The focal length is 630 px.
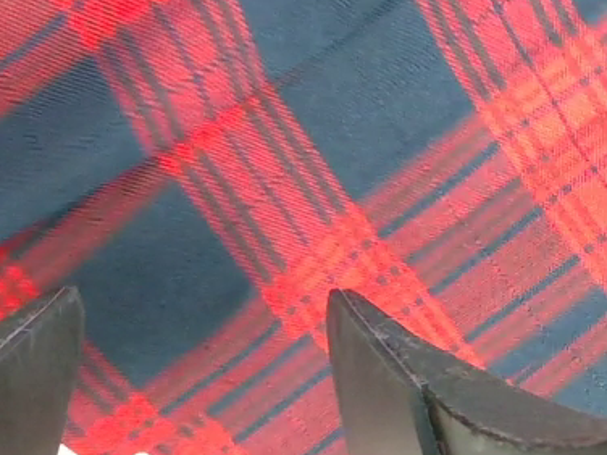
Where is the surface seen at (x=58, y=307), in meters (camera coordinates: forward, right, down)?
(0.127, -0.052, 0.017)

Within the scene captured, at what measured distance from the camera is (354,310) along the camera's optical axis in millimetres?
126

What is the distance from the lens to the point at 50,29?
0.139 metres

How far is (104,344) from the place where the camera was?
0.552 feet

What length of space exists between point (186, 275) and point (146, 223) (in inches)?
0.73

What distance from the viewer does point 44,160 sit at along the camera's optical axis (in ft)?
0.487

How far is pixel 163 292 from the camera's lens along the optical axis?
0.169 metres

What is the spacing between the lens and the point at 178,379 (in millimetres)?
176

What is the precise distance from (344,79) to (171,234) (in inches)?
2.41

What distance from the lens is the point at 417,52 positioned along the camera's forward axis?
171mm

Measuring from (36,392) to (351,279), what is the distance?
98mm

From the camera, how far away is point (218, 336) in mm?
177

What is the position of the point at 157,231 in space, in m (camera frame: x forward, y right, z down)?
(0.163, -0.039, 0.001)

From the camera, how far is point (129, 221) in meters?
0.161

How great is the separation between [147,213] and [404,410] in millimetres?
95

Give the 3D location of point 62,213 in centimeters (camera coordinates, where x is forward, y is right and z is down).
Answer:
(15.6, -6.3, -0.4)

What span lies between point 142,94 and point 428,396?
10.3 cm

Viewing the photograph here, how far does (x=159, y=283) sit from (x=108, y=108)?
0.160 ft
